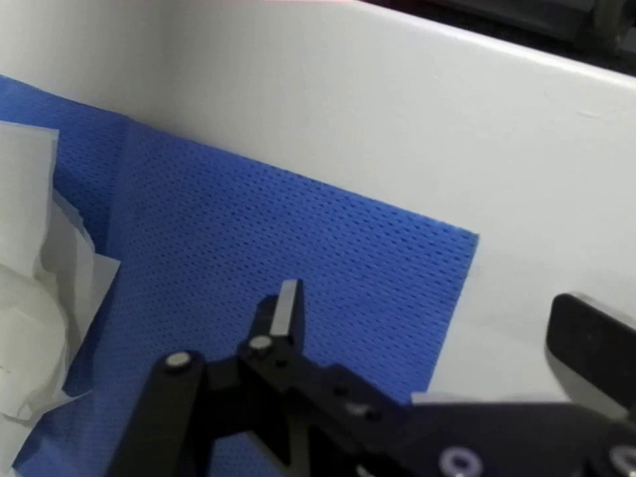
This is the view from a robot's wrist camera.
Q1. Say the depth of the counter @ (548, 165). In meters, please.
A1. Close to 0.145 meters.

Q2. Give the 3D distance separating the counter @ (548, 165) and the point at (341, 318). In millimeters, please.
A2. Just about 96 millimeters.

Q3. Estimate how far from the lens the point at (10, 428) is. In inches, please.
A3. About 12.0 inches.

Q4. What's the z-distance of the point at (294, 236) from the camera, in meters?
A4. It's about 0.195 meters away.

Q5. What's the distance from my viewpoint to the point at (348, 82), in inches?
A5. Roughly 7.0 inches.

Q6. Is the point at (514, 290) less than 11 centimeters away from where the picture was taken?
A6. nope

